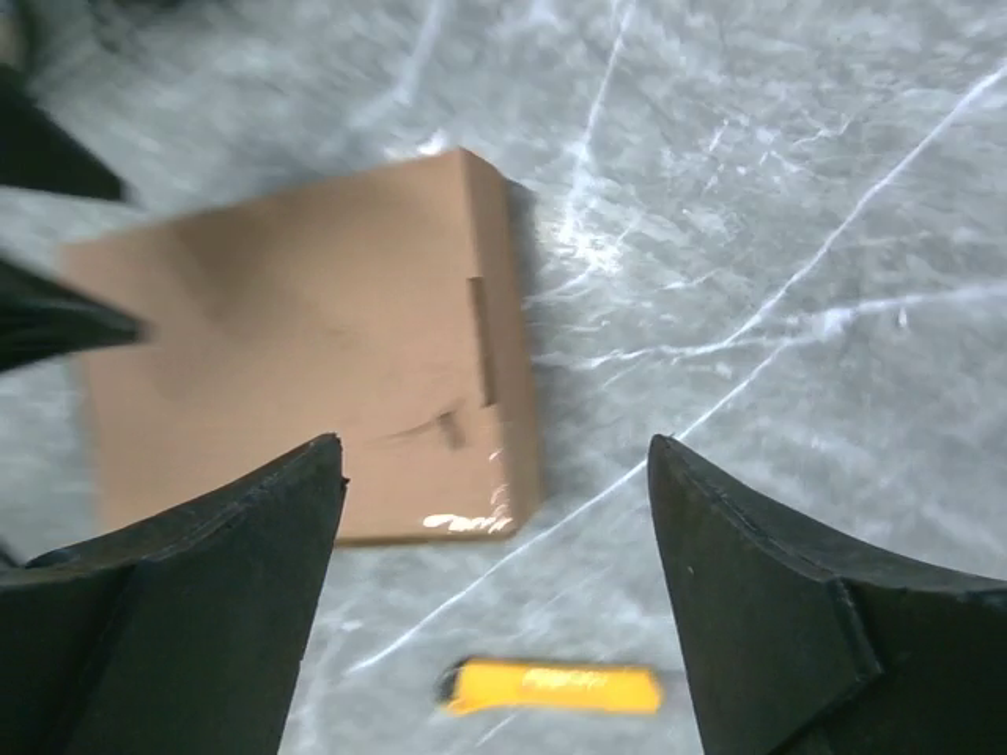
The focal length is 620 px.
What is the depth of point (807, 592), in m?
0.067
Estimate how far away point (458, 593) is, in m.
0.369
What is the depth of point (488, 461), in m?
0.282
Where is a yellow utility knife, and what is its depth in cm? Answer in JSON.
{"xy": [474, 685], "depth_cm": 35.4}
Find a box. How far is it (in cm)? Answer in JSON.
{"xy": [348, 305], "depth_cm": 29.9}
